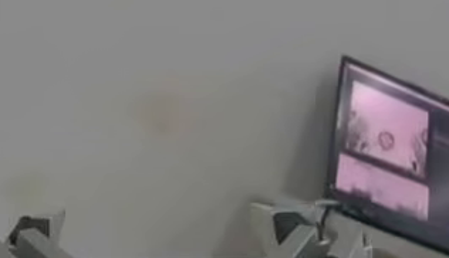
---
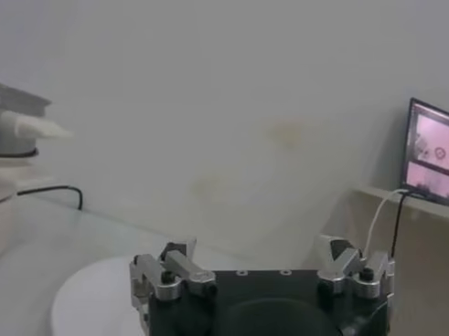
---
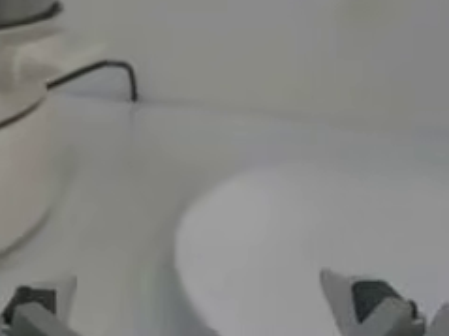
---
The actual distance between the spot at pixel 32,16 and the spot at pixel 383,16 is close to 0.424 meters.
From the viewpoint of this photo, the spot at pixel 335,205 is 0.488 meters away.
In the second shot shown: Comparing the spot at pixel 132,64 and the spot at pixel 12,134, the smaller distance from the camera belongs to the spot at pixel 12,134.
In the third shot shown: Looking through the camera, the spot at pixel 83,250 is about 0.412 meters away.
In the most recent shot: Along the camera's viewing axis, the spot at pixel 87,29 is 0.700 meters out.
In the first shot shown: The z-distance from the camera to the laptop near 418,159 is 0.826 meters.
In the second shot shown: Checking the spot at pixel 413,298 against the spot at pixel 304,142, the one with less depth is the spot at pixel 413,298.
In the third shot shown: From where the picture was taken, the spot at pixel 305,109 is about 0.713 meters away.
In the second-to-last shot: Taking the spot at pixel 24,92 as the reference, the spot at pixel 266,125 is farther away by 0.370 meters.
